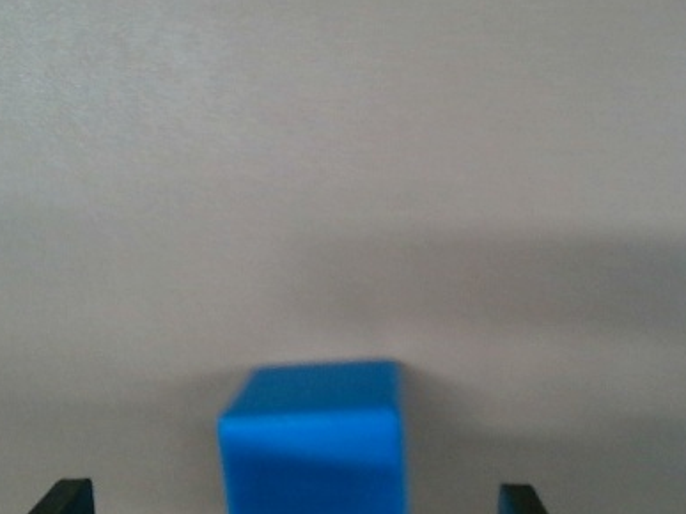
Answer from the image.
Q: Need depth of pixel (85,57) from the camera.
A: Approximately 22.2 cm.
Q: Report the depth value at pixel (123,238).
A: 22.9 cm from the camera.
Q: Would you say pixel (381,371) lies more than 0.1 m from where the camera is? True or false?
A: True.
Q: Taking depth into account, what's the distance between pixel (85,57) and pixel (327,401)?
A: ~13.4 cm
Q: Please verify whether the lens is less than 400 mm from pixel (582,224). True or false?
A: True.
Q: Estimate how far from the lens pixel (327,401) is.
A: About 19.7 cm.
